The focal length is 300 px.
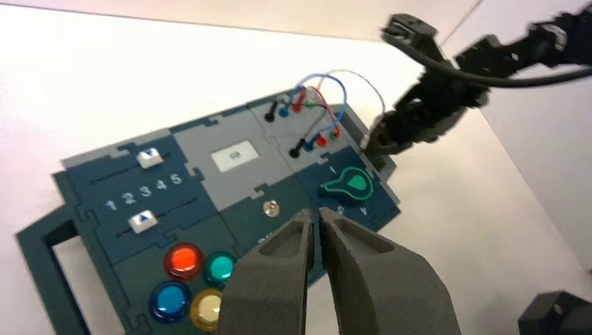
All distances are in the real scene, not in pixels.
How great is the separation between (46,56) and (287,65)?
1.114ft

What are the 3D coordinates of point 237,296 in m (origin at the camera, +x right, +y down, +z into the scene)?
(-0.014, 0.030, 0.071)

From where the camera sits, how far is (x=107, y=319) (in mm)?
264

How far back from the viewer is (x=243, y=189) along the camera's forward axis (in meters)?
0.323

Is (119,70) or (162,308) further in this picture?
(119,70)

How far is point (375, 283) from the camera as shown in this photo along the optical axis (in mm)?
73

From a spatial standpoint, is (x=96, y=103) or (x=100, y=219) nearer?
(x=100, y=219)

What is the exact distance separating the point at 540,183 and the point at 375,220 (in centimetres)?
52.7

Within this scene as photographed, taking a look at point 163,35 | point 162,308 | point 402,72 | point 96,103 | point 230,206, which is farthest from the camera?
point 402,72

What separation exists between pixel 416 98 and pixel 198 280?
0.957 ft

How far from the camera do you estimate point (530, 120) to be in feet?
2.144

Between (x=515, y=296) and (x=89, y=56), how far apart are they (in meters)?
0.739

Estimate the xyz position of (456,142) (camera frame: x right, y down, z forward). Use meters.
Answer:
(0.343, -0.060, 0.643)

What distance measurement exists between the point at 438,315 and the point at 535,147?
768 mm

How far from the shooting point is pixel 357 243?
0.096 m

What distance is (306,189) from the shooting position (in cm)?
35.0

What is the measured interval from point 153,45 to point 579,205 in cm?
83.4

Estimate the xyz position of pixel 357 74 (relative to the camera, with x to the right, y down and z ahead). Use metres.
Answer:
(0.124, -0.191, 0.604)

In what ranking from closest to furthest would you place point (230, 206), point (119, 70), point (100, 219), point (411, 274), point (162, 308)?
point (411, 274)
point (162, 308)
point (100, 219)
point (230, 206)
point (119, 70)

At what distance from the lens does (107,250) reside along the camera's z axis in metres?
0.250

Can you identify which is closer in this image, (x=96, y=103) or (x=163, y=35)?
(x=96, y=103)

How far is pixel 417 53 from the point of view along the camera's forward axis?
1.012 feet

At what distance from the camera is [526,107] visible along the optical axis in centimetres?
65.7
